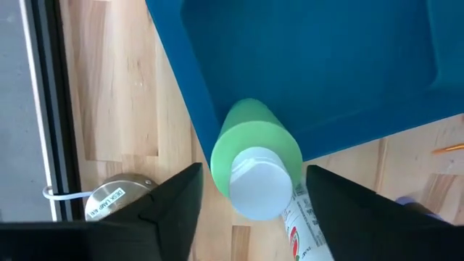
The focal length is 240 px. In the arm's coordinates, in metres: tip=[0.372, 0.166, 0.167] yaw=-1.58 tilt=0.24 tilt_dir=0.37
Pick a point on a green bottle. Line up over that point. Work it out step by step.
Green bottle: pixel (254, 146)
Spot straight below the gripper: (255, 173)
Gap right in the picture ≈ -0.001 m
Gap up in the picture ≈ 0.011 m
Picture right, in the arm's axes = (cos(yaw), sin(yaw)) = (cos(-1.58), sin(-1.58)) = (-0.009, -1.000)
Picture up, in the arm's axes = (-sin(yaw), cos(yaw)) = (1.000, -0.009)
Move = gap right · picture right + gap up · picture up = -0.001 · (-0.009, -1.000) + 0.011 · (1.000, -0.009) = (0.011, 0.001) m
New position = tip + move = (0.372, 0.166) + (0.011, 0.001) = (0.383, 0.167) m
Distance to move = √(0.011² + 0.001²) = 0.011 m
Lined up already (within 0.02 m)? 0.011 < 0.02, so yes
